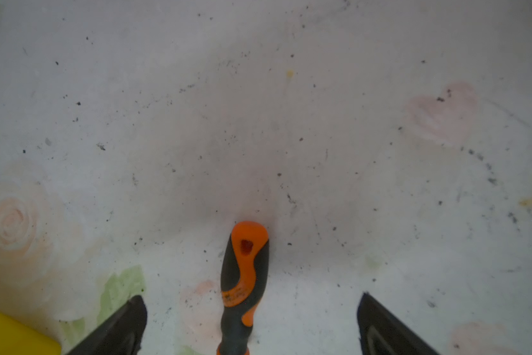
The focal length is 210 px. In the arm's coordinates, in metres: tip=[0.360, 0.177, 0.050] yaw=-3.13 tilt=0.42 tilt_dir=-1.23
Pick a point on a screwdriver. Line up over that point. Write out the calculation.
Screwdriver: at (244, 290)
Going straight down, the gripper lands at: (253, 283)
Error right in the image ≈ -0.005 m
Error up in the image ≈ -0.004 m
Image right, in the arm's axes = (cos(yaw), sin(yaw)) = (cos(-3.13), sin(-3.13)) = (-1.000, -0.012)
Image up, in the arm's axes = (-sin(yaw), cos(yaw)) = (0.012, -1.000)
Move = error right × image right + error up × image up = -0.005 × (-1.000, -0.012) + (-0.004) × (0.012, -1.000) = (0.005, 0.004) m
Goal = tip + move = (0.360, 0.177) + (0.005, 0.004) = (0.365, 0.181) m
Length of the move = √(0.005² + 0.004²) = 0.006 m
Lined up already (within 0.02 m)? 0.006 < 0.02, so yes
